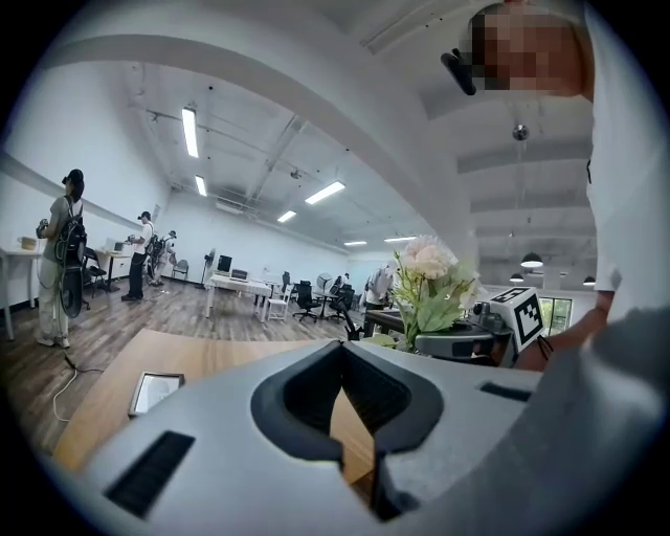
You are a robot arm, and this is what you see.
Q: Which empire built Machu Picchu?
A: Machu Picchu was built by the Inca Empire in the 15th century.
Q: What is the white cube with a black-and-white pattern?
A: A fiducial marker cube
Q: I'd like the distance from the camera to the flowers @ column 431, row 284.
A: approximately 0.19 m
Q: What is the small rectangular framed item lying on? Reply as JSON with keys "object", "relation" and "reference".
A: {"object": "small rectangular framed item", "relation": "on", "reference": "wooden table"}
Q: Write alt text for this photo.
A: A fisheye view past a gripper's jaws shows a bright white workspace with desks, chairs and several people.
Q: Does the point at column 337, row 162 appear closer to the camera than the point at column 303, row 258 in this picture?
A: yes
